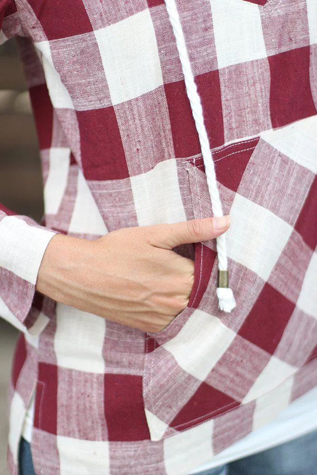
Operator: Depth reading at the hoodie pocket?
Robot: 51.0 cm.
